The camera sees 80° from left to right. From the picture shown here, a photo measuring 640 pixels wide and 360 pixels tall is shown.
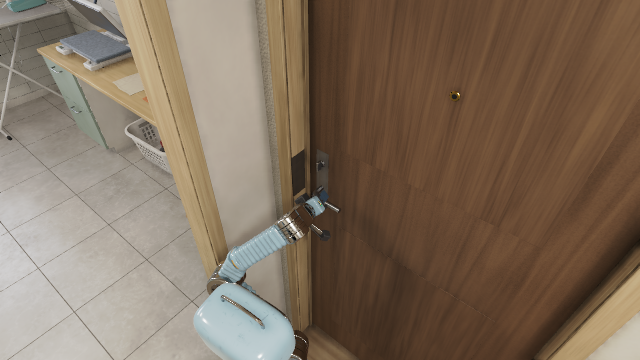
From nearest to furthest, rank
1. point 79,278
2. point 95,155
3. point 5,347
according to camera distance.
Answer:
point 5,347
point 79,278
point 95,155

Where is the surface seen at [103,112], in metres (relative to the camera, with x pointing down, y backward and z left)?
(-0.510, -2.899, 1.637)

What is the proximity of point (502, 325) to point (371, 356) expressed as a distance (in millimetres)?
854

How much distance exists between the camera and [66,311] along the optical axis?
2117 millimetres

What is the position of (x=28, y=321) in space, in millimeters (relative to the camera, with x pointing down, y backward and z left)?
(765, -2073, 1576)

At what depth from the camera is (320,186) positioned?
4.385 ft

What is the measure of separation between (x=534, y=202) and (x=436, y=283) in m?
0.478

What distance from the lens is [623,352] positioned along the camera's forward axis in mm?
820

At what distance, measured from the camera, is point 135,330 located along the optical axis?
80.33 inches

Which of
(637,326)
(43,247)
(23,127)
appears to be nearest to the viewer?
(637,326)

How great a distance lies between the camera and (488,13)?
0.710 m

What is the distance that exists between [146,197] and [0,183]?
114.6 centimetres

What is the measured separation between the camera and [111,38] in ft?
9.083

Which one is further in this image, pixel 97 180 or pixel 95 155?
pixel 95 155

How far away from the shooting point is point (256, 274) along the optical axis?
5.198 feet

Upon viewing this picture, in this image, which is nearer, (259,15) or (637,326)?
(637,326)

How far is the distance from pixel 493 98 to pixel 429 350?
105.8cm

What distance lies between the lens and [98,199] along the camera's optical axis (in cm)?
275.6

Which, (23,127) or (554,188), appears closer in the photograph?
(554,188)

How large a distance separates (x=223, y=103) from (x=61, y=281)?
193.3 centimetres

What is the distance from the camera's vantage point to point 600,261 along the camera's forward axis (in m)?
0.830

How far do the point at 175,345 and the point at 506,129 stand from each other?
1.900 meters

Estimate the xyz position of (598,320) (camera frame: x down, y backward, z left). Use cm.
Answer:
(29.4, -80.3, -58.3)
